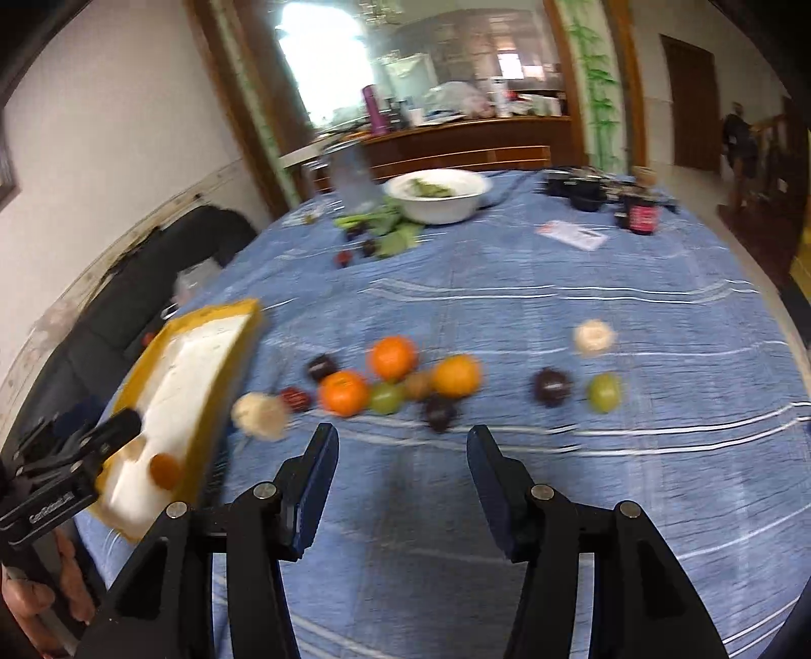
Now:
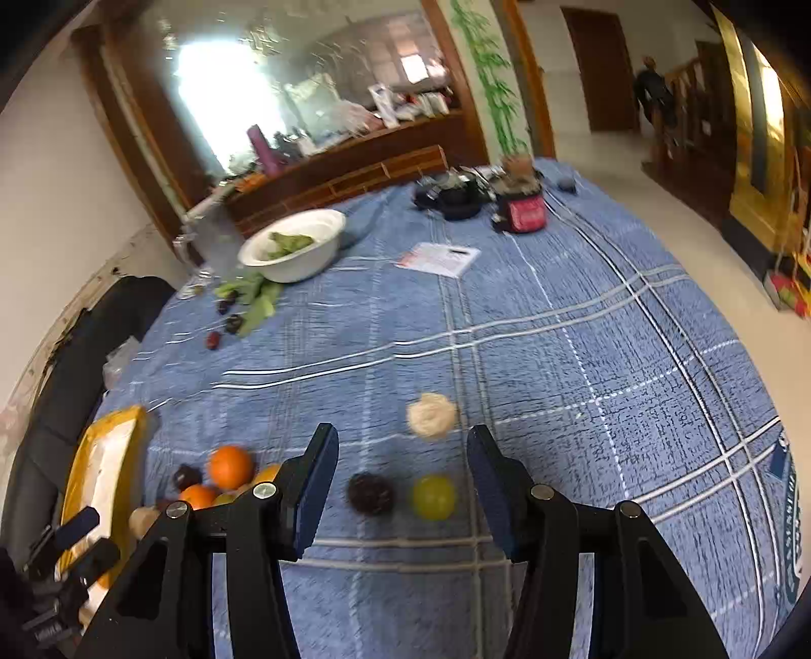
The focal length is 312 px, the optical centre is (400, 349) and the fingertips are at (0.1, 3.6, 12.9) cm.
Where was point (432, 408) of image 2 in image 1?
[599, 331]
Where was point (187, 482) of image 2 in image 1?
[329, 370]
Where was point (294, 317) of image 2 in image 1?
[446, 250]
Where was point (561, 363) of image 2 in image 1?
[675, 325]
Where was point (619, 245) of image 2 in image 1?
[712, 258]
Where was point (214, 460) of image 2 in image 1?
[379, 345]
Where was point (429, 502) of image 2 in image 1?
[605, 396]
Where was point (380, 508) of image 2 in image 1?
[557, 401]
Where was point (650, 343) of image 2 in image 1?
[732, 328]
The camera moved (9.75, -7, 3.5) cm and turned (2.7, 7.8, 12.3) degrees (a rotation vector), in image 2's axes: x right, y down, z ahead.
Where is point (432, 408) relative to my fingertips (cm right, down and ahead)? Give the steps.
In image 1: (599, 331)
Lens distortion: too large to triangulate
Depth: about 19.1 cm
Right of the camera = (x - centre x) * depth / focal length = (432 - 400) * 19.1 / 312 = 2.0 cm
Down from the camera = (y - centre y) * depth / focal length = (408 - 349) * 19.1 / 312 = 3.6 cm
From the fingertips = (right, down, depth) - fingertips = (2.0, 3.6, 19.1) - (0.1, 3.6, 12.9) = (1.9, 0.0, 6.2) cm
If I closed now, would that point be between the fingertips? no
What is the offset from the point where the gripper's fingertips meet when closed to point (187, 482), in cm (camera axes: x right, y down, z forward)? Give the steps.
In image 1: (329, 370)
Lens distortion: too large to triangulate
Depth: about 20.6 cm
Right of the camera: about -18.5 cm
Down from the camera: about 11.5 cm
From the fingertips = (right, down, depth) - fingertips = (-18.5, 11.5, 20.6) - (0.1, 3.6, 12.9) = (-18.6, 7.9, 7.7) cm
If I closed now, would that point be between the fingertips? no
